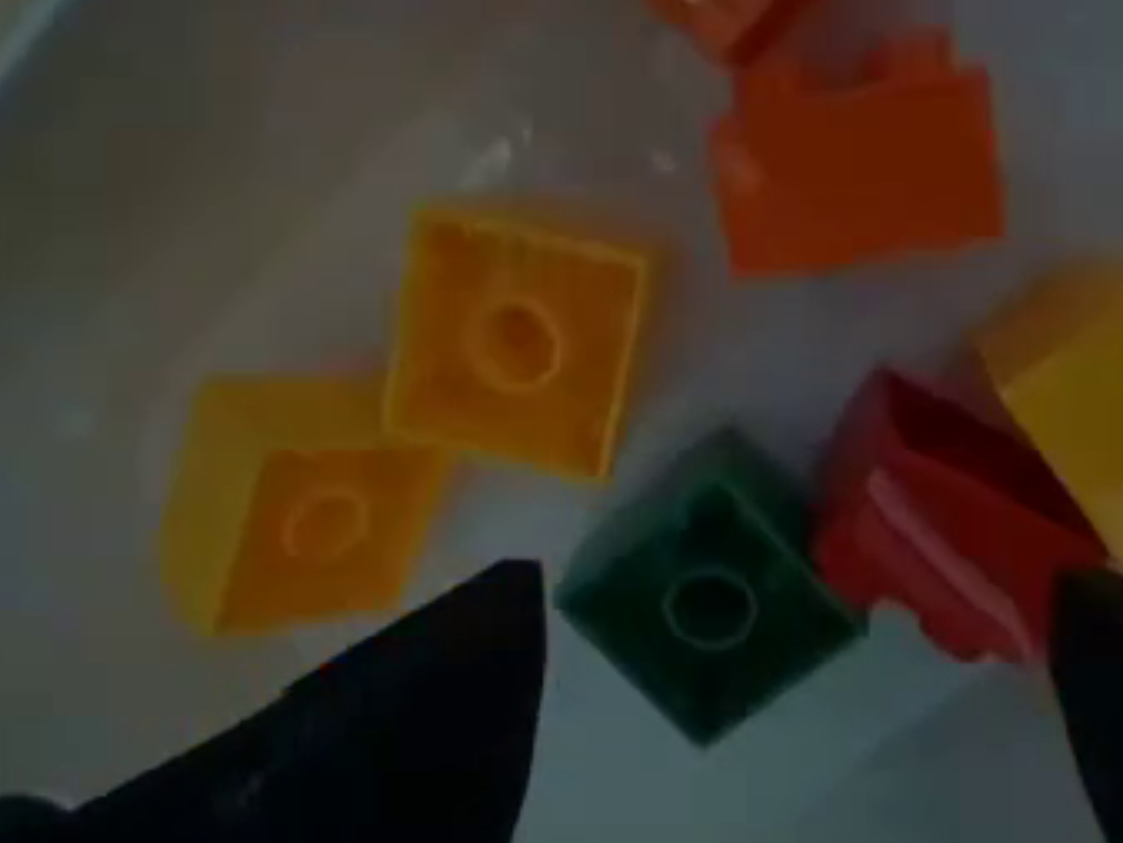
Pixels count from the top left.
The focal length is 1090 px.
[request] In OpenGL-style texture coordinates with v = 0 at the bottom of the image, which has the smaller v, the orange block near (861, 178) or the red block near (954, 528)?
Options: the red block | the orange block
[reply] the red block
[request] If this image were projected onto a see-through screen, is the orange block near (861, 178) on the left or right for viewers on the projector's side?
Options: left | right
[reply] right
